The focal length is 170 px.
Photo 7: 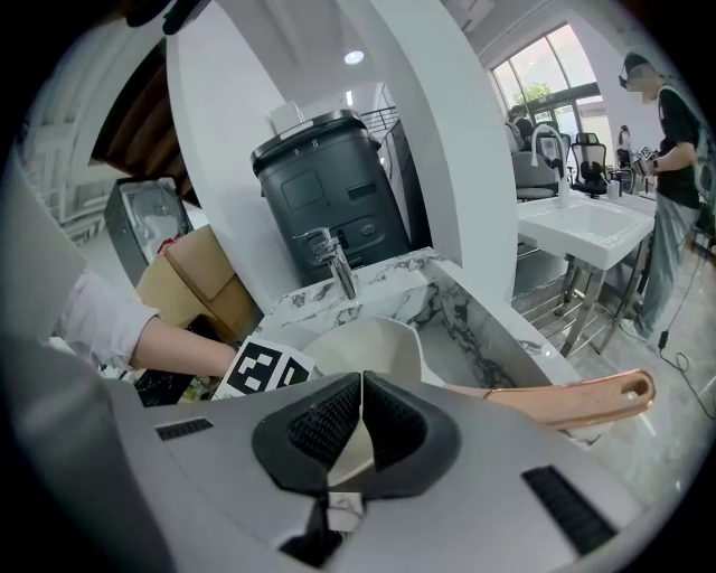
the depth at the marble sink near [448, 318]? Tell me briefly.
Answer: Close to 35.4cm.
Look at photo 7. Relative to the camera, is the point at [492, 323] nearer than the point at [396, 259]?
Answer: yes
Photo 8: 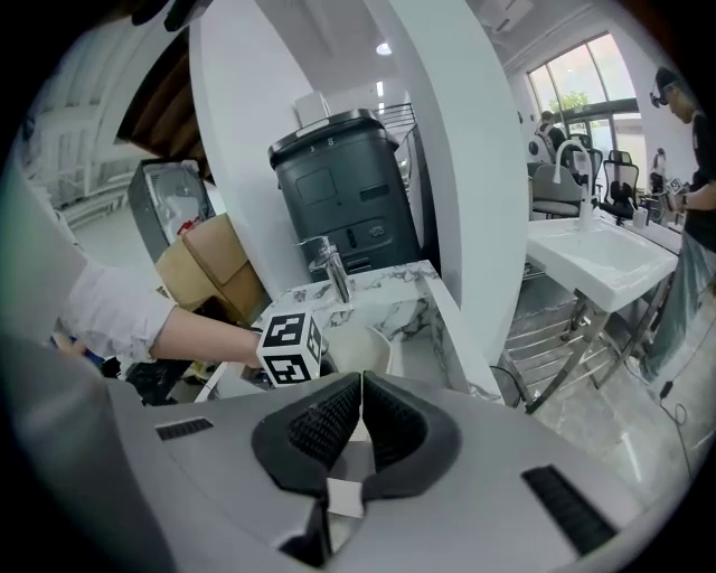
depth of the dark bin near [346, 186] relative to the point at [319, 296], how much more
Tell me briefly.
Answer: 14.4cm behind.
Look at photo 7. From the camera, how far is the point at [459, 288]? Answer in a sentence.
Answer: The depth is 25.2cm.
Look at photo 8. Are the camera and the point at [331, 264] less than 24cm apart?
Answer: no
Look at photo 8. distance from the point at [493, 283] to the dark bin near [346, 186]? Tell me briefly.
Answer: About 65.0cm, straight-line.
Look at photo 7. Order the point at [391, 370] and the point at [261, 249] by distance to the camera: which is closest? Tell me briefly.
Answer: Going with the point at [391, 370].
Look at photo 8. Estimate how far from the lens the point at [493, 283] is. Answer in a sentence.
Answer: It's 43.3cm away.
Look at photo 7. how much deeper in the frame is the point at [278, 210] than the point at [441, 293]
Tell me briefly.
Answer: 33.1cm, approximately.
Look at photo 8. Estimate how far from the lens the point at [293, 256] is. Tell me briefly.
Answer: Depth: 100.3cm.
